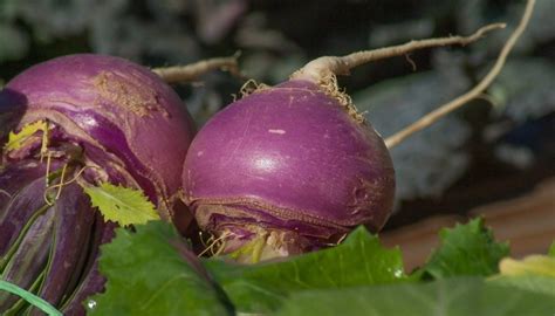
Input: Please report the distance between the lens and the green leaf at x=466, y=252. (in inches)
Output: Estimated at 25.2in.
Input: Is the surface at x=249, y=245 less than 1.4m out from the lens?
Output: yes
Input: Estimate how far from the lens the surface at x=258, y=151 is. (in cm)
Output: 78.7cm.
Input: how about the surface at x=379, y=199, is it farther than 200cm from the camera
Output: no
